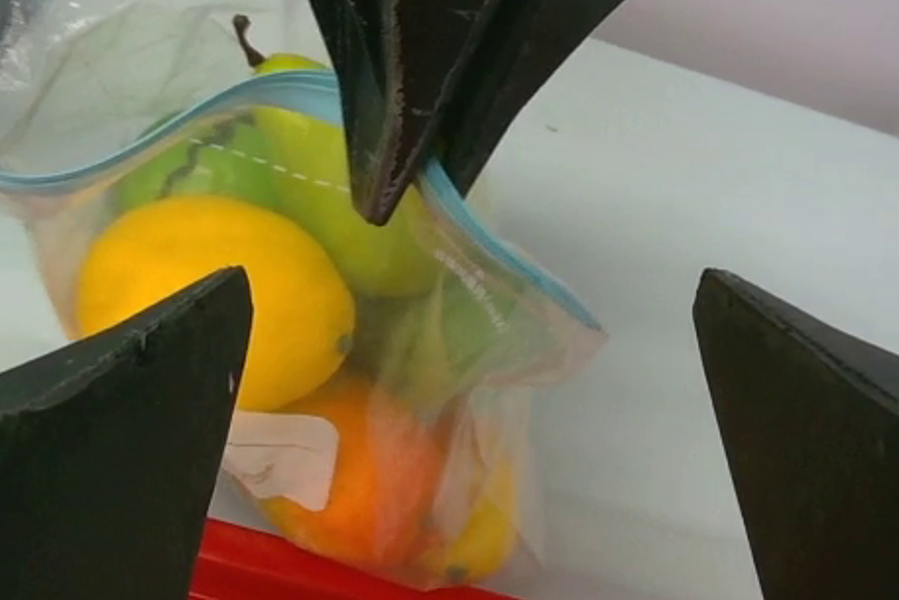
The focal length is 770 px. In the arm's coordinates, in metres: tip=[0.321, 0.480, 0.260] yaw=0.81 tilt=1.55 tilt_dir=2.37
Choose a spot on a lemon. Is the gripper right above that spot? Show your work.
Lemon: at (174, 242)
Where the gripper would land: (464, 280)
Gap right in the picture ≈ -0.062 m
Gap up in the picture ≈ 0.043 m
Picture right, in the arm's axes = (cos(yaw), sin(yaw)) = (cos(0.81), sin(0.81)) = (0.689, 0.724)
Picture up, in the arm's axes = (-sin(yaw), cos(yaw)) = (-0.724, 0.689)
Move = gap right * picture right + gap up * picture up = -0.062 * (0.689, 0.724) + 0.043 * (-0.724, 0.689) = (-0.074, -0.015) m
Target = tip + move = (0.321, 0.480) + (-0.074, -0.015) = (0.247, 0.465) m
Length of the move = sqrt((-0.074)^2 + (-0.015)^2) = 0.076 m
Lined up (within 0.02 m)? 0.076 >= 0.02, so no
